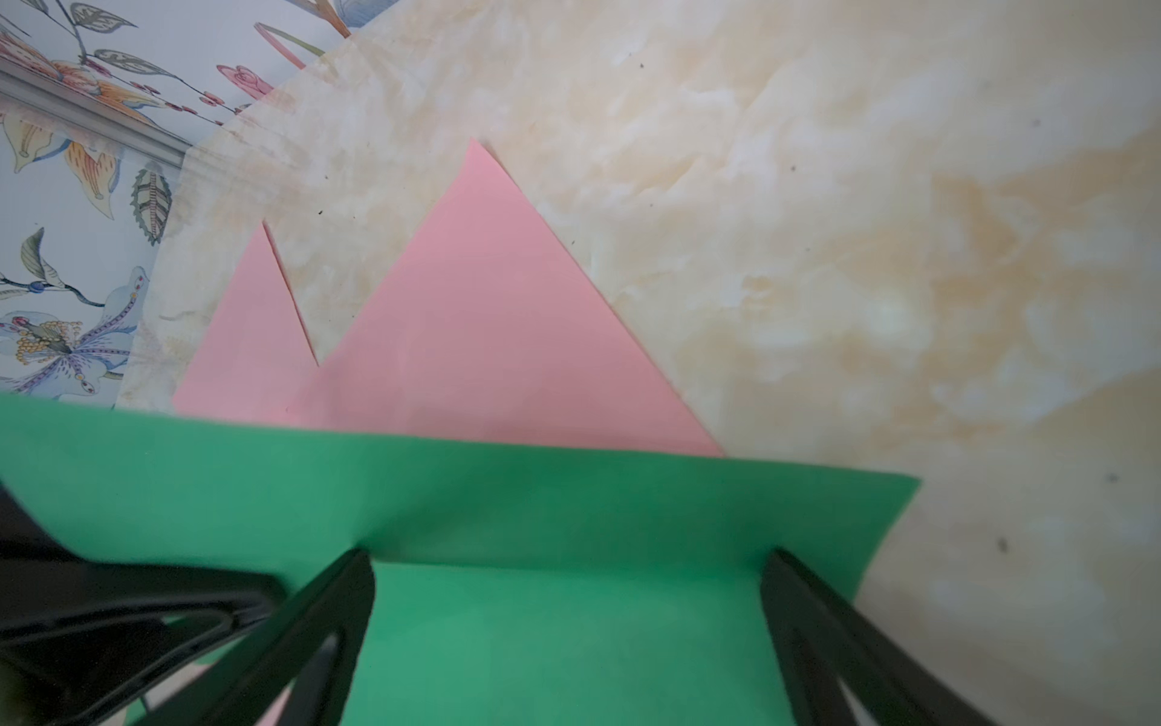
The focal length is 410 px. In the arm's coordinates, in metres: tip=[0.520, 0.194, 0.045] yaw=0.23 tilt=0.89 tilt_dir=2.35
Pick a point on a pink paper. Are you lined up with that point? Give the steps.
Pink paper: pixel (251, 364)
Going straight down, the gripper lands at: (622, 558)
Offset right in the picture ≈ -0.288 m
Offset up in the picture ≈ 0.087 m
Picture right, in the arm's axes = (cos(yaw), sin(yaw)) = (cos(0.23), sin(0.23)) = (0.974, 0.228)
Picture up, in the arm's axes = (-sin(yaw), cos(yaw)) = (-0.228, 0.974)
Move = offset right × picture right + offset up × picture up = -0.288 × (0.974, 0.228) + 0.087 × (-0.228, 0.974) = (-0.300, 0.019) m
Target = tip + move = (0.520, 0.194) + (-0.300, 0.019) = (0.220, 0.213) m
Distance to move = √((-0.300)² + 0.019²) = 0.301 m
Lined up (within 0.02 m)? 0.301 ≥ 0.02, so no
